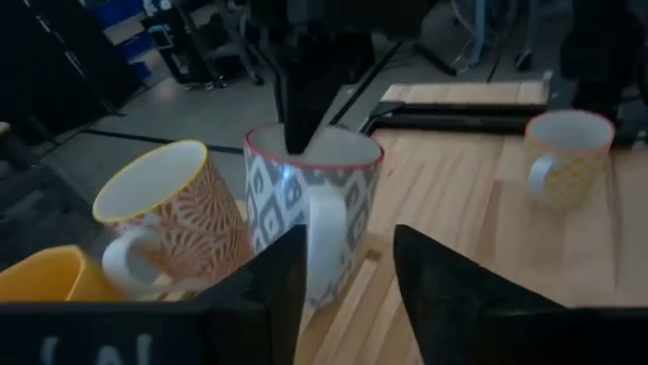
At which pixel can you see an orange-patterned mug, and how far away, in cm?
[167, 207], 20.4 cm

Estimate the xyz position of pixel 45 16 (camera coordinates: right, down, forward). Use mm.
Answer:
(-2900, -1737, 3352)

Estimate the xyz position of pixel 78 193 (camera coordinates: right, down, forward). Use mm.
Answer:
(-1925, 61, 2520)

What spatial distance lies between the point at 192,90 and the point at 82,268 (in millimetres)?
4053

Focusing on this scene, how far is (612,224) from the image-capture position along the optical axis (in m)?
0.392

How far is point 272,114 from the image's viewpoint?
9.173ft

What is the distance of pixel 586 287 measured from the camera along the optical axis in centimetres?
34.6

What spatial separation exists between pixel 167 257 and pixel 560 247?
16.63 inches

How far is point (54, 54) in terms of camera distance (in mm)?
3447

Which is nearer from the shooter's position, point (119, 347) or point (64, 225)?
point (119, 347)

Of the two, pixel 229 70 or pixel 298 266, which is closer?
pixel 298 266

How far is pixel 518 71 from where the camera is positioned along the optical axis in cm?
220.6

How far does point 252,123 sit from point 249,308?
9.318 ft

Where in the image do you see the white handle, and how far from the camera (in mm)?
(326, 238), 151 mm

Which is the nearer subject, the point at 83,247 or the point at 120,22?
the point at 83,247

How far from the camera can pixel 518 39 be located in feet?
8.290

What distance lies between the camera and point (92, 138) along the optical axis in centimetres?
355.7

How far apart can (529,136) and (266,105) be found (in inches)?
108.00

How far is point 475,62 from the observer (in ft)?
7.923
